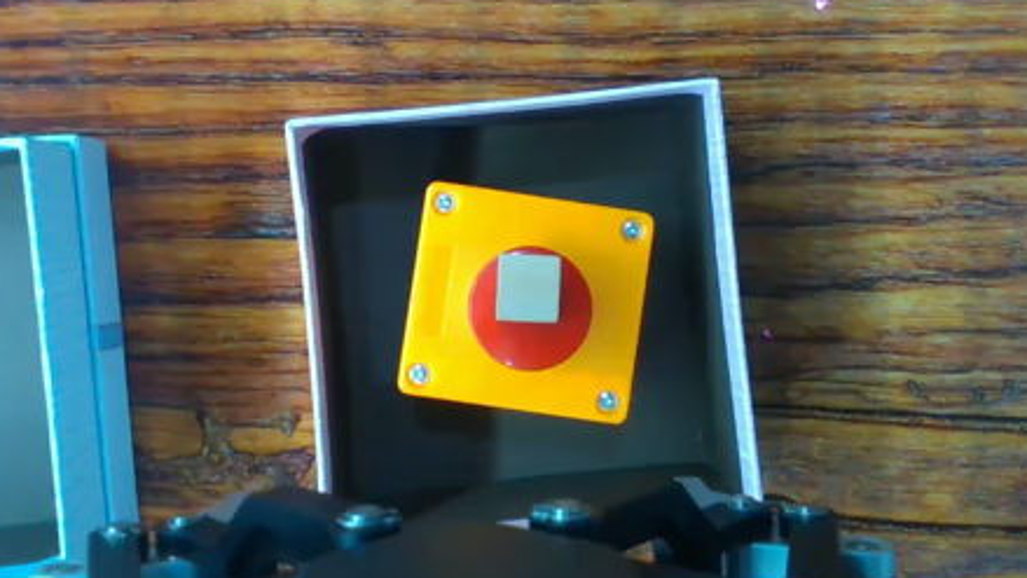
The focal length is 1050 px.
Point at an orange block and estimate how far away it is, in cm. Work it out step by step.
Position in the image: (553, 366)
Edges: (413, 286), (640, 319)
Size in the image = sqrt((640 - 413)^2 + (319 - 286)^2) = 229 px
Physical size ≈ 7.7 cm
Depth = focal length * physical size / size in the image = 1050 * 7.7 / 229 = 35.3 cm
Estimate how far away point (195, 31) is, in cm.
42.7
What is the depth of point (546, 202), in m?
0.356
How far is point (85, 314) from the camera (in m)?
0.389
